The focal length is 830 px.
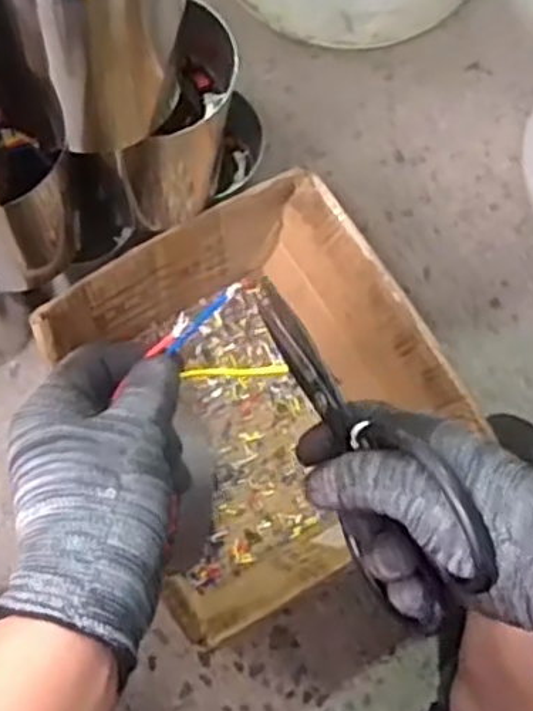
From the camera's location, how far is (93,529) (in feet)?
1.09

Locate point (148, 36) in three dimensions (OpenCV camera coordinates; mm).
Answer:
(-71, -193, 483)

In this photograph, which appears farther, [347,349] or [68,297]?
[347,349]

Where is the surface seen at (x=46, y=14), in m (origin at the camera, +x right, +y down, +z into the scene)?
(-0.119, -0.186, 0.429)

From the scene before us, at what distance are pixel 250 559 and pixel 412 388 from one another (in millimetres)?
214

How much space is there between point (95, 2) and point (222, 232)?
32.4 centimetres

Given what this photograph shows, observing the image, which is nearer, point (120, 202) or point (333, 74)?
point (120, 202)

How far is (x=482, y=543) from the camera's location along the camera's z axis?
0.38 metres

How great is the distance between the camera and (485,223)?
920 mm

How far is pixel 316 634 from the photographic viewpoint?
78.9 centimetres

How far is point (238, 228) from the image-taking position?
759 mm

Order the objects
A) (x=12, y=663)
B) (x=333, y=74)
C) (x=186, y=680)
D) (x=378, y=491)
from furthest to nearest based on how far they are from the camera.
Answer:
(x=333, y=74), (x=186, y=680), (x=378, y=491), (x=12, y=663)

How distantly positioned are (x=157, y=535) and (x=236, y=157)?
51.3cm

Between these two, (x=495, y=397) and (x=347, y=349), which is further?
(x=495, y=397)

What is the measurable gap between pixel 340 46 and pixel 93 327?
1.427ft

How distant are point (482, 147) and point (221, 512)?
0.49 m

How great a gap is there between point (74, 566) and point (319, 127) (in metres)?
0.68

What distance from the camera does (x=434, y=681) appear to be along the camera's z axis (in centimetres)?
78.7

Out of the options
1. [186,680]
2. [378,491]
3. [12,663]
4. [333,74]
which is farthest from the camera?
[333,74]

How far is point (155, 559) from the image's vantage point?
1.137 feet

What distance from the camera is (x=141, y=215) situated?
27.34 inches

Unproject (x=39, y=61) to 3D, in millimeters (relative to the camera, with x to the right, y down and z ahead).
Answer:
(-133, -172, 464)

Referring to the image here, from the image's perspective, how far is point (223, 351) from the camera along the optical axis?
2.703 feet
